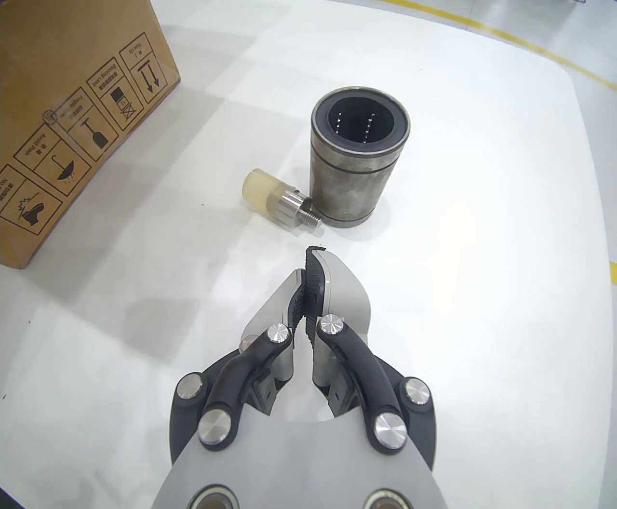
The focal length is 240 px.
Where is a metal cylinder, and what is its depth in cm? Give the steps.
Pixel: (358, 126)
Opposite edges: (358, 223), (361, 87)
Size in pixels = √((361 - 358)² + (223 - 87)²) = 136 px
Physical size ≈ 8.5 cm
Distance = focal length · physical size / size in pixels = 240 · 8.5 / 136 = 15.0 cm
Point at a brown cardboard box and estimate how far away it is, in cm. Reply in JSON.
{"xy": [84, 71], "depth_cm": 15.3}
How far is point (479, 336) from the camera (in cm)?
15.1
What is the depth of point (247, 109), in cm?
21.9
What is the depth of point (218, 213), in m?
0.18
